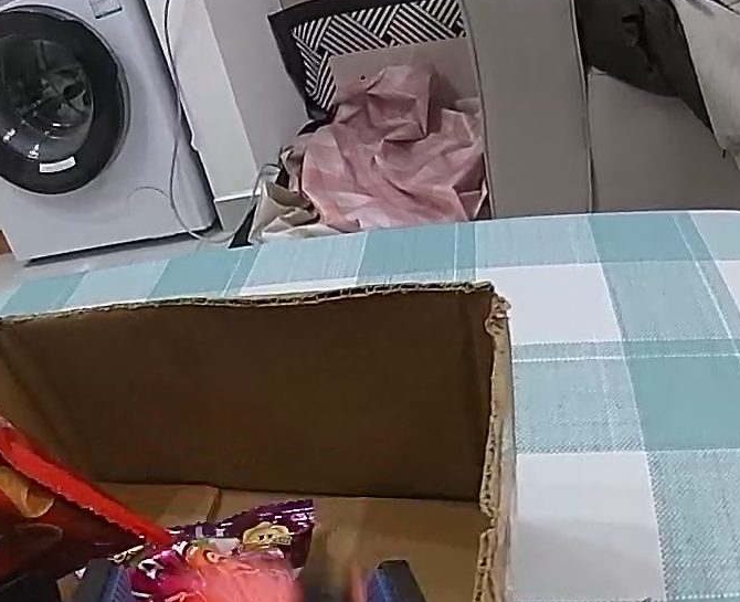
Pixel [33, 226] is at a depth of 1.81 metres.
The distance between the lens and pixel [22, 506] is 0.12 metres.
The distance from pixel [442, 513] to pixel [22, 506] is 0.17 metres.
From pixel [33, 226] to pixel [312, 55] it is 0.99 metres.
